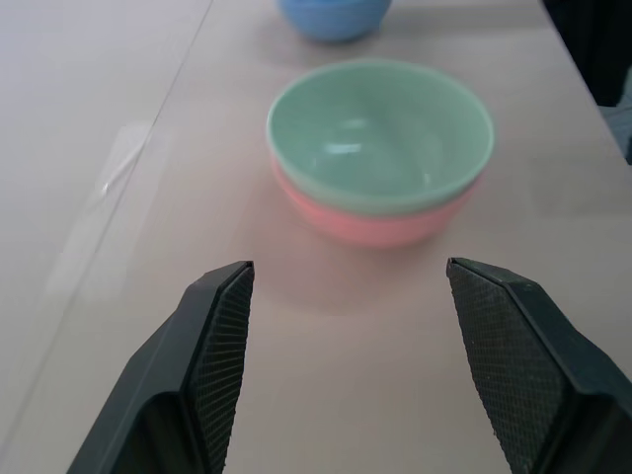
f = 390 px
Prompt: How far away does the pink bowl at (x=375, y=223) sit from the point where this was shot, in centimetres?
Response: 21.1 centimetres or so.

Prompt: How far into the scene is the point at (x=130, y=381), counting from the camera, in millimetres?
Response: Roughly 61 millimetres.

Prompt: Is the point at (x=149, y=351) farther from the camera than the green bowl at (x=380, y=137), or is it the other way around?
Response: My answer is the green bowl at (x=380, y=137).

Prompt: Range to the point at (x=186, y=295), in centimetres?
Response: 7.7 centimetres from the camera.

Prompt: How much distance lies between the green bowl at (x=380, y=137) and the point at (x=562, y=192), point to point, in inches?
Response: roughly 5.4 inches

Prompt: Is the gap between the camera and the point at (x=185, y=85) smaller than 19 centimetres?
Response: No

